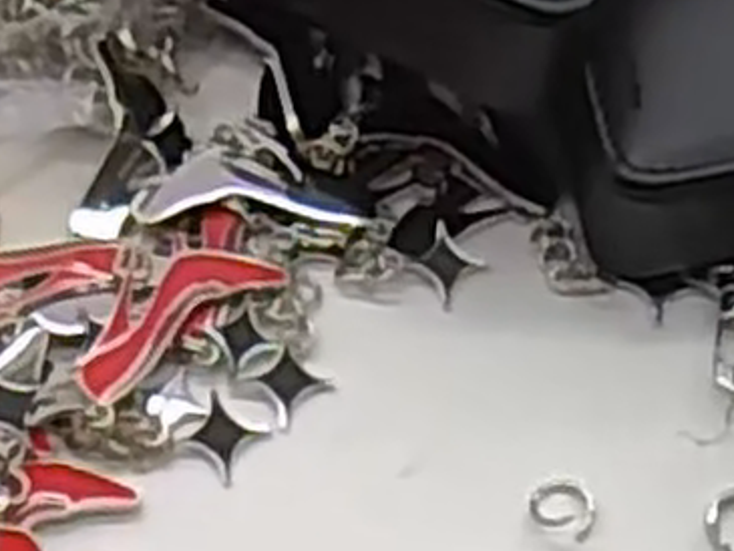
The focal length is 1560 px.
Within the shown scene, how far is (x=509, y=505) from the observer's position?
0.304m

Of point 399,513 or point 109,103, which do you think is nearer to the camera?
point 399,513

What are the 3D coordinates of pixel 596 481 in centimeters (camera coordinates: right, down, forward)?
(4.5, 4.1, 30.7)

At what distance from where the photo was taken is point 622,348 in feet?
1.062

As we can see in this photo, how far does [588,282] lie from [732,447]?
0.047 metres

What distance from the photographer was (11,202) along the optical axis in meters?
0.337

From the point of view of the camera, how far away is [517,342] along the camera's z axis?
1.065 feet

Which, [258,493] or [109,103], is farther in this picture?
[109,103]

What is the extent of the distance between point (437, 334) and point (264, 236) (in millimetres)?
42

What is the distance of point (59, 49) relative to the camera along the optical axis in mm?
336

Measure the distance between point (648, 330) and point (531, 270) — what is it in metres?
0.028

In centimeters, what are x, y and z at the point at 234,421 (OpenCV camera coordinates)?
(-2.6, 2.9, 30.9)

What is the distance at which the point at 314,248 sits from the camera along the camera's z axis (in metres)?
0.330

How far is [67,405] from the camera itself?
30.7cm

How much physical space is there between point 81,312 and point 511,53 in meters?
0.100

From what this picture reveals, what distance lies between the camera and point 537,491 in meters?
0.305

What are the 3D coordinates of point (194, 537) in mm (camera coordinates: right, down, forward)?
(-33, 50, 298)

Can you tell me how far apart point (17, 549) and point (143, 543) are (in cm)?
2.3

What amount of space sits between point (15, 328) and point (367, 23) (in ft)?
0.311

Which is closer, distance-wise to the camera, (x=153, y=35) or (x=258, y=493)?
(x=258, y=493)

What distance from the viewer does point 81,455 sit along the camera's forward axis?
0.304 meters
